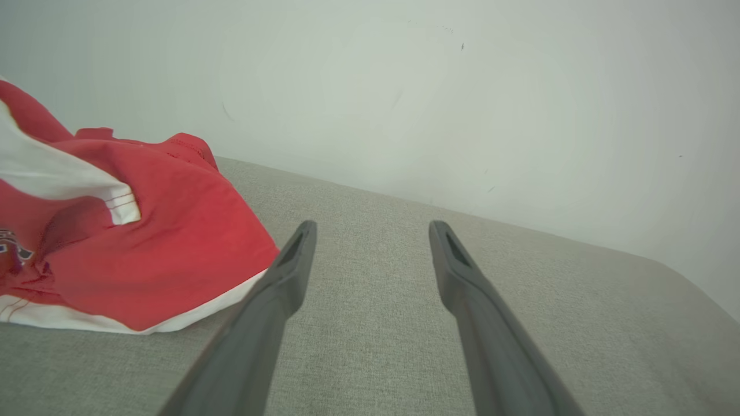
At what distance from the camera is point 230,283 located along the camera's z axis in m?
0.187

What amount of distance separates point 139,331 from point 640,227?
960 millimetres

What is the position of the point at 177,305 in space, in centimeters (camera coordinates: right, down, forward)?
(-12.2, 6.8, 17.7)

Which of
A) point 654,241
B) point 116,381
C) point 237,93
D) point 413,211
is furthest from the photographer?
point 654,241

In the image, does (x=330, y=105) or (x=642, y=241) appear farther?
(x=642, y=241)

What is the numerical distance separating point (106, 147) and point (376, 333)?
0.224 metres

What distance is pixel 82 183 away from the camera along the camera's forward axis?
151mm

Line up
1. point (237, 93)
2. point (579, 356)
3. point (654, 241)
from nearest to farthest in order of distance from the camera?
1. point (579, 356)
2. point (237, 93)
3. point (654, 241)

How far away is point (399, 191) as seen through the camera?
0.625m

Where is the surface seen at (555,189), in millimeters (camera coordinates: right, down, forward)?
(414, -21, 626)

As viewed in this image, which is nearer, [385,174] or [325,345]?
[325,345]

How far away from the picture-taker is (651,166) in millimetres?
596

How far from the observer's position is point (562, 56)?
1.628 feet

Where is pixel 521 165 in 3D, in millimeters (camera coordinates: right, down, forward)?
(322, -70, 597)

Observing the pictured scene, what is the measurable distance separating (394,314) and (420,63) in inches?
16.93

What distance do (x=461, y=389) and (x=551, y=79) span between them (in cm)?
54.3

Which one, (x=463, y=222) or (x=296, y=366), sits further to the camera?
(x=463, y=222)

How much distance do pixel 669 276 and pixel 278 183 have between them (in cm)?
66.9

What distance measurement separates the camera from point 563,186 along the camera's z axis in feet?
2.040

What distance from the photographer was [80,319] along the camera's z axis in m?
0.186

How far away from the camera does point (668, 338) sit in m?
0.315

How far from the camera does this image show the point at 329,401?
0.183 meters

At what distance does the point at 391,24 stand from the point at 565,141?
0.415 metres
